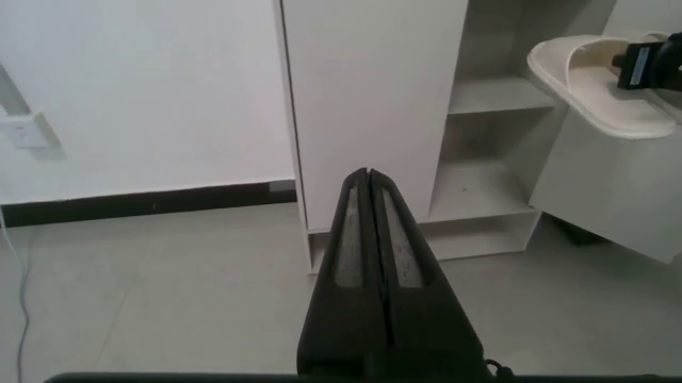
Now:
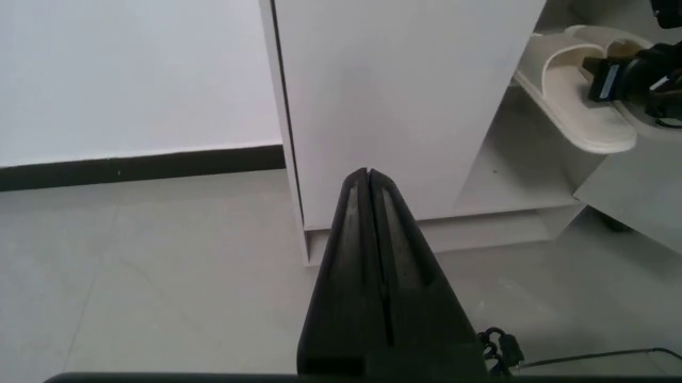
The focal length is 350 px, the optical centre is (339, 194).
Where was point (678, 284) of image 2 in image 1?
[633, 284]
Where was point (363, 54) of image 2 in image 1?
[347, 88]
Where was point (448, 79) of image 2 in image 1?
[406, 105]
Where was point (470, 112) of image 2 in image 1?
[426, 129]
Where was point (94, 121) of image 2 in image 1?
[143, 161]
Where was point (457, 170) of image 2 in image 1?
[425, 179]
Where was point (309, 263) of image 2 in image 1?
[312, 270]
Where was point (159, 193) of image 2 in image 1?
[187, 221]
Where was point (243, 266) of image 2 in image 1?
[257, 276]
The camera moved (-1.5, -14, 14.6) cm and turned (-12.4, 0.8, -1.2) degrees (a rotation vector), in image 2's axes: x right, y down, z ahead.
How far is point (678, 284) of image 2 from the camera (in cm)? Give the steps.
Match in image 1: (633, 284)
Lens distortion: small
Corrected for the turn = (633, 284) rotated by (12.4, -0.8, 1.2) degrees = (614, 212)
Disparity in y = 212 - 284 = -72 px
Pixels from centre = 212 - 194 = 18 px
Depth = (focal length × move down - pixels from centre × move ahead) / disparity = (350 × (-14) - 18 × 14.6) / (-72) = (-4900 - 262.8) / (-72) = -5162.8 / (-72) = 71.7 cm
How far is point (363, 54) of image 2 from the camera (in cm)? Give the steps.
Match in image 1: (347, 88)
Lens distortion: small
Corrected for the turn = (347, 88) rotated by (12.4, -0.8, 1.2) degrees = (346, -2)
Disparity in y = -2 - 54 = -56 px
Pixels from centre = -2 - 194 = -196 px
Depth = (focal length × move down - pixels from centre × move ahead) / disparity = (350 × (-14) - (-196) × 14.6) / (-56) = (-4900 - (-2861.6)) / (-56) = -2038.4 / (-56) = 36.4 cm
